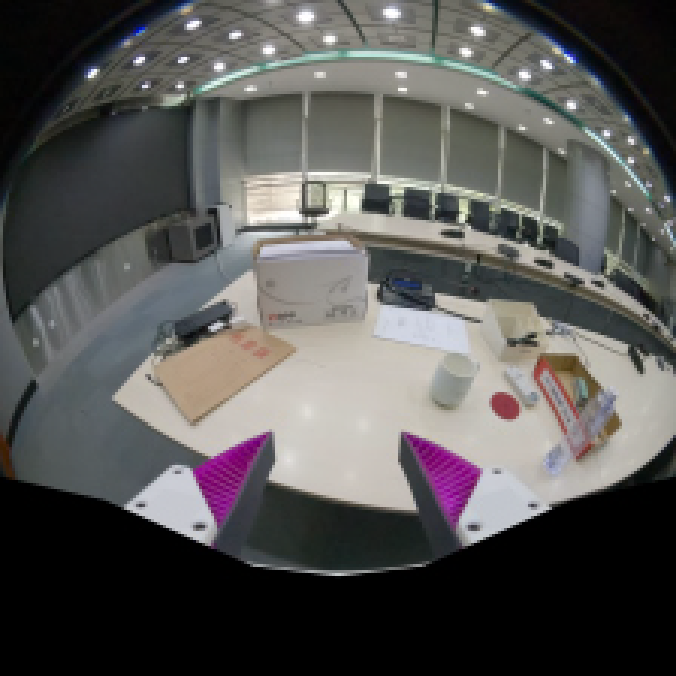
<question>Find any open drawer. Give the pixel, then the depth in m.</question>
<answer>Not found.</answer>
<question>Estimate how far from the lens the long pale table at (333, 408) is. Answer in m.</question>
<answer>0.544 metres.</answer>
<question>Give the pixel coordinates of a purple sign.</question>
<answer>Not in view.</answer>
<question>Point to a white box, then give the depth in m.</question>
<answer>(312, 285), 0.716 metres</answer>
